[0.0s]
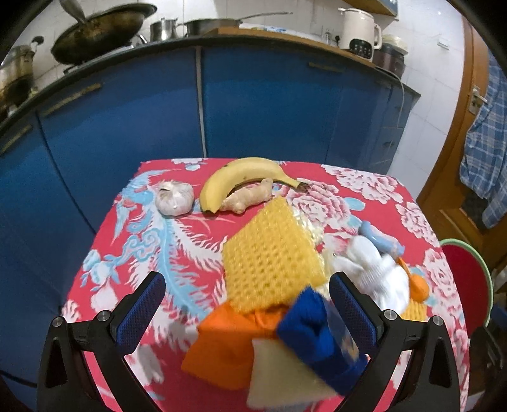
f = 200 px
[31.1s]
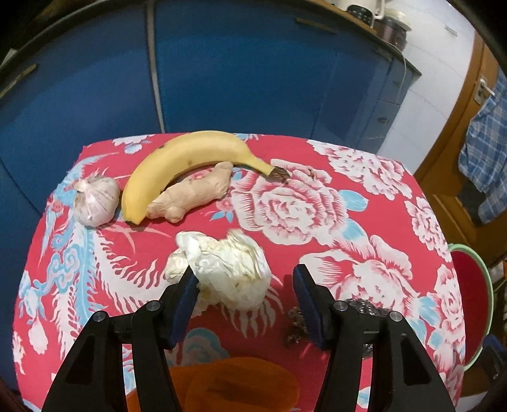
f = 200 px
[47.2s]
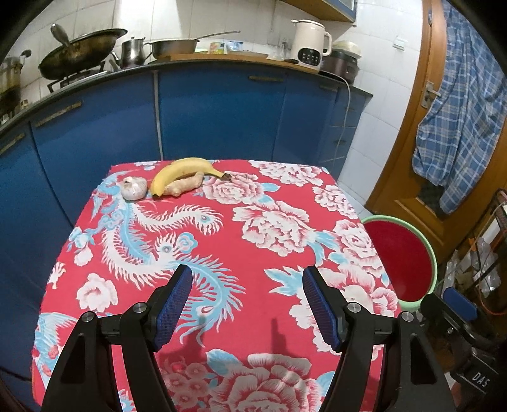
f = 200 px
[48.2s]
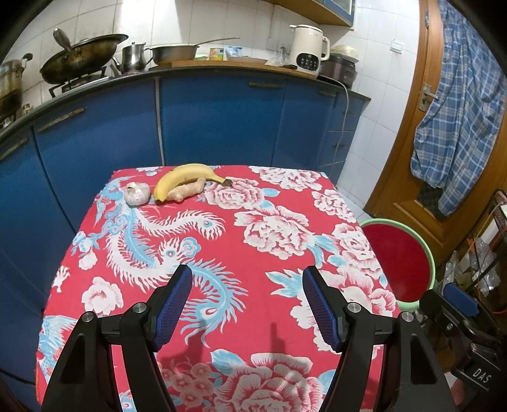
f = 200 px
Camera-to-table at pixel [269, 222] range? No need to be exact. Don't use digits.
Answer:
thirty-four centimetres
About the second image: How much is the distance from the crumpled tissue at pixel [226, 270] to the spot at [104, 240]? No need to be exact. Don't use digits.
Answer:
thirteen centimetres
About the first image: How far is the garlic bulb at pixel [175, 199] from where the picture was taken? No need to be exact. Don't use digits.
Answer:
twenty-three centimetres
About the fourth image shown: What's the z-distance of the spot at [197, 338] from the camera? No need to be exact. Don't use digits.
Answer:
nineteen centimetres
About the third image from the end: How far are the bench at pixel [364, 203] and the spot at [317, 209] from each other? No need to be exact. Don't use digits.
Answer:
seven centimetres
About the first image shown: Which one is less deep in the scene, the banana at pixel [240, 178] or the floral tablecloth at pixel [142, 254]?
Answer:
the floral tablecloth
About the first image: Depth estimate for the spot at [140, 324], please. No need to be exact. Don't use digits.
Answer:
seven centimetres
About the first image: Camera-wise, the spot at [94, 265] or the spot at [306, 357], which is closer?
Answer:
the spot at [306, 357]
